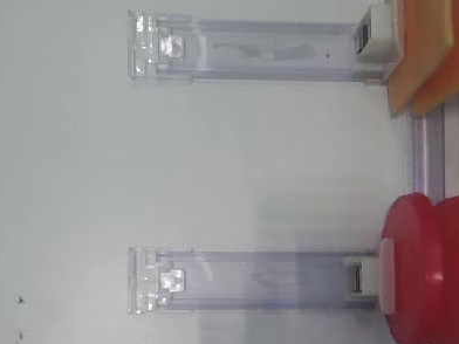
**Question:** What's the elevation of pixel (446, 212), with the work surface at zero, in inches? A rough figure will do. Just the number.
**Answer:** 2

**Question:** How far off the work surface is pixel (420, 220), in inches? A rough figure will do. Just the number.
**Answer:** 3

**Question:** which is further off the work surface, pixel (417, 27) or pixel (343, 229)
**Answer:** pixel (417, 27)

